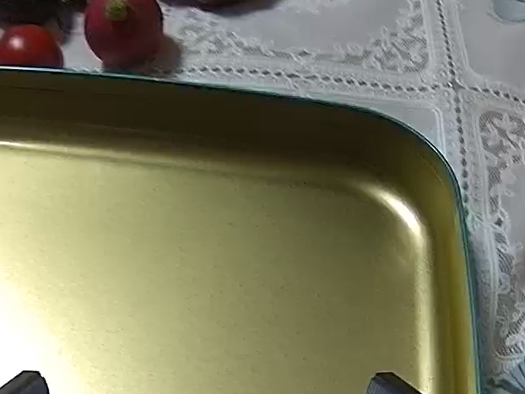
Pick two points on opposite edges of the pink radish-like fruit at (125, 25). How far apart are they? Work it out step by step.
True size ≈ 3.4 cm
Endpoints: (83, 28), (162, 24)
Size in pixels = sqrt((162 - 83)^2 + (28 - 24)^2) = 79 px
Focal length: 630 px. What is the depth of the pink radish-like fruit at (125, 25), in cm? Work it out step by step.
Distance from the camera = focal length * true size / size in pixels = 630 * 3.4 / 79 = 27.1 cm
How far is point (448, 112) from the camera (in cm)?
24.9
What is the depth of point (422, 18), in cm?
27.9
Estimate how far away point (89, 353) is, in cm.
20.2
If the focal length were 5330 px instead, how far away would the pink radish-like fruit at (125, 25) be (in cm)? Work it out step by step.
Distance from the camera = focal length * true size / size in pixels = 5330 * 3.4 / 79 = 229.4 cm
